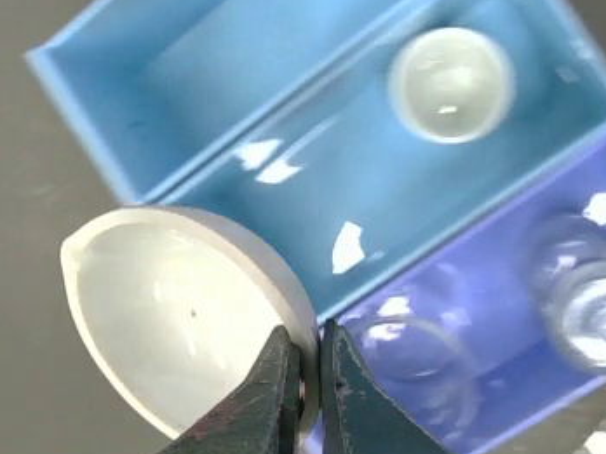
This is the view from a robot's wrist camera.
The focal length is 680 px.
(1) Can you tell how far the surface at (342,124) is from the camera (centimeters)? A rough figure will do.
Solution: About 32 cm.
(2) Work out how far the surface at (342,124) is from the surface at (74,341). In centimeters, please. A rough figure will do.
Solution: About 18 cm.
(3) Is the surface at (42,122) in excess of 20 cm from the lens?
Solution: Yep.
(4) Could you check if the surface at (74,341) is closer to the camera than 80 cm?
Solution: Yep.
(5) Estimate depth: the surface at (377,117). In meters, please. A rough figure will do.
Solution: About 0.32 m.
